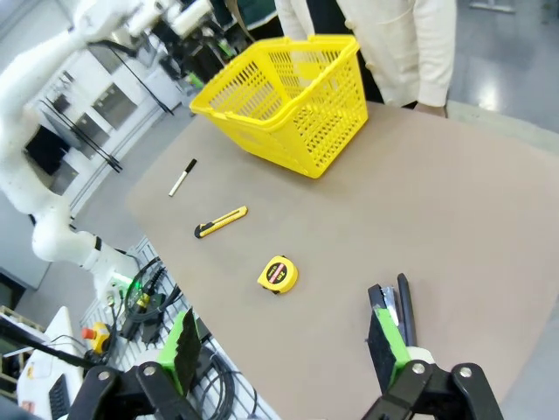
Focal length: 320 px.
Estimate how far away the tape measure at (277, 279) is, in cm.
54.3
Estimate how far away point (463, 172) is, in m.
0.46
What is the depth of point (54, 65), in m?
0.48
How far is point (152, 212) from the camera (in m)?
0.90
